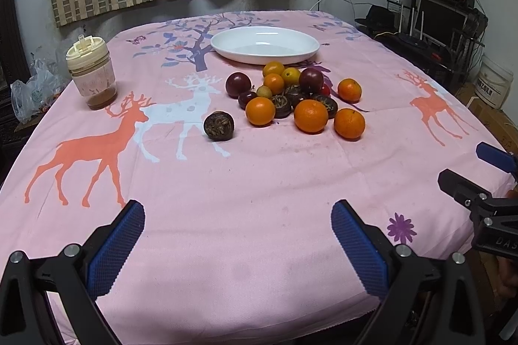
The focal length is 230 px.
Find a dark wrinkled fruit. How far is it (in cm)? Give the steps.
Location: (218, 125)
Edges: (203, 126), (234, 126)
Size in the image = 234 − 203 = 31 px
Actual size ≈ 3.7 cm
Depth = focal length × actual size ÷ size in the image = 230 × 3.7 ÷ 31 = 27.5 cm
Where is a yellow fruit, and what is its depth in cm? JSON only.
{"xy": [290, 75], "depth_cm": 36.0}
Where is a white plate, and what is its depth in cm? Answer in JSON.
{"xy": [247, 44], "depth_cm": 55.0}
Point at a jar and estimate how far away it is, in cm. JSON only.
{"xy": [88, 58], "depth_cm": 30.2}
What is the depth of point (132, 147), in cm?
28.2
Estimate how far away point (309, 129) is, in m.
0.281
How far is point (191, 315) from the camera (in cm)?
13.1
